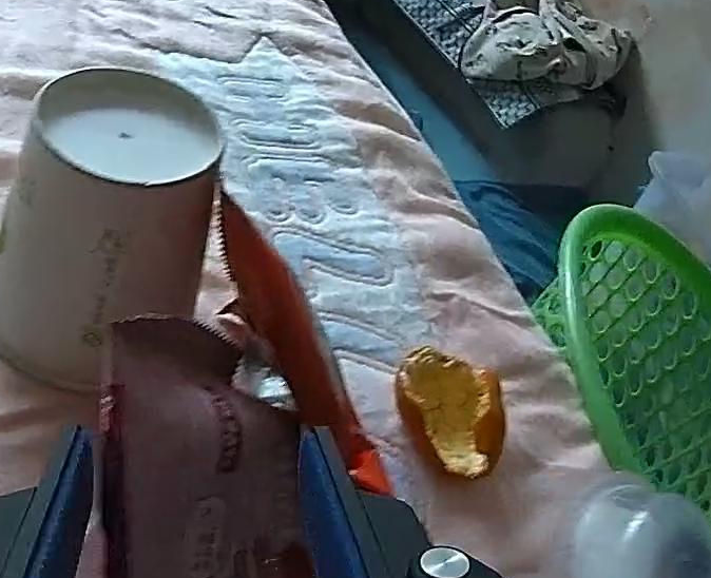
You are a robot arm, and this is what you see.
- real distance the tipped paper cup at (106, 227) to the pink snack wrapper at (211, 544): 7.9 cm
- range to the tipped paper cup at (106, 227): 14.8 cm
- depth reading for the pink snack wrapper at (211, 544): 12.6 cm
- pixel (649, 355) depth from viewpoint: 49.2 cm
- sensor-to-pixel (440, 29) distance: 108.3 cm
- lens-to-pixel (424, 392) distance: 23.3 cm
